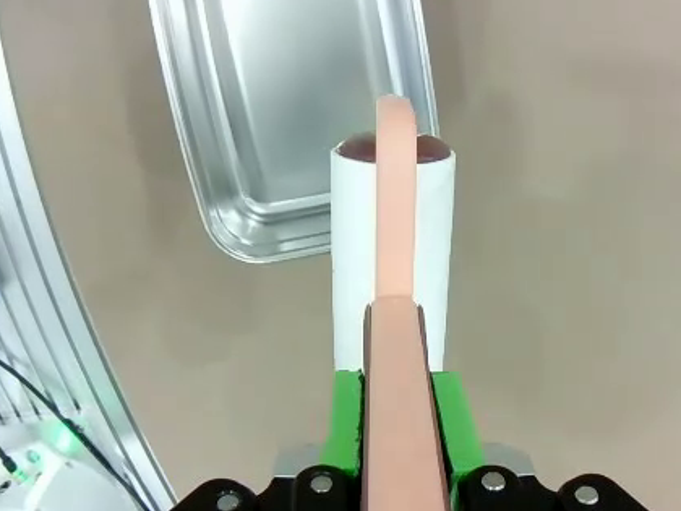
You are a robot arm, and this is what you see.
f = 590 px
Query: depth check: the point at <407, 67> vs the point at <506, 174>, which is farther
Answer in JSON.
Result: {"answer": "point at <506, 174>"}
Query: Calculate the distance from the point at <605, 273> to the point at <513, 216>. (in cm) A rough figure will do. Answer in JSON.
Result: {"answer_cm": 8}
Query: Tell me how far into the scene the point at <81, 112> sits, measured from the camera. (in cm) A rough figure will do. Answer in JSON.
Result: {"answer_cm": 34}
Query: Say the depth of the point at <242, 195>. (in cm) A rough figure will do. Answer in JSON.
Result: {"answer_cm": 35}
Query: The point at <605, 273> is how far from the camera, in cm? A rough figure will do. Answer in JSON.
Result: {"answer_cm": 38}
Query: Between the point at <81, 112> and the point at <407, 67>, how far is it, in cm? A rough figure will do. Answer in JSON.
Result: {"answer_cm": 20}
Query: Estimate the camera's range to the point at <513, 216>. (in cm) A rough figure will do. Answer in JSON.
Result: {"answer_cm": 36}
Query: Tell me the distance from the camera to the point at <678, 442>. (in cm) A rough figure will do. Answer in JSON.
Result: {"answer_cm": 44}
